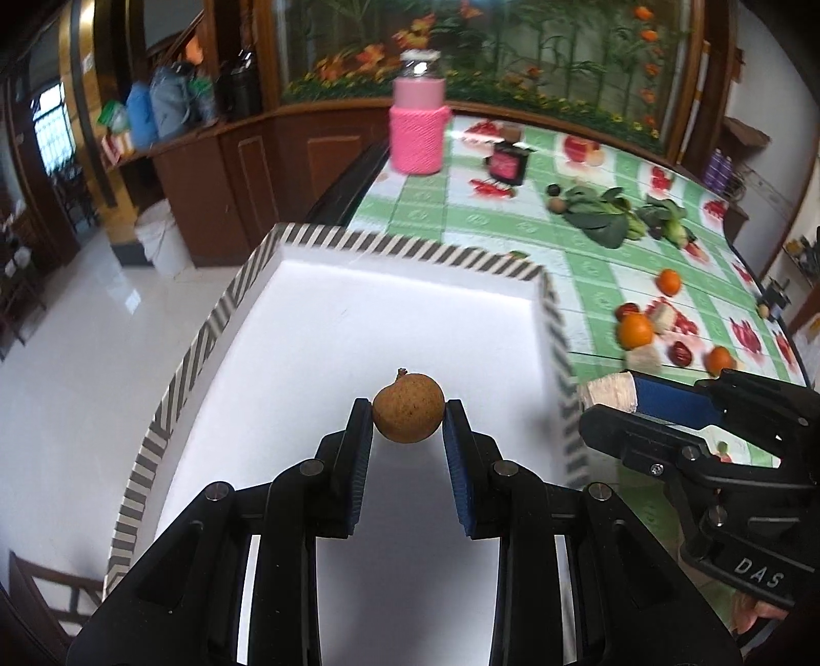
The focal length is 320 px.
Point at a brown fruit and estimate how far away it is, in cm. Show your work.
Location: (408, 410)
Opposite edges: (384, 436), (434, 381)
Apparent size = √((434 − 384)² + (436 − 381)²) = 74 px
True size ≈ 2.7 cm
Distance = focal length × true size ÷ apparent size = 320 × 2.7 ÷ 74 = 11.7 cm
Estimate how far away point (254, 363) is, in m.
0.192
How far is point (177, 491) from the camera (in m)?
0.129
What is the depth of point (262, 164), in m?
1.116
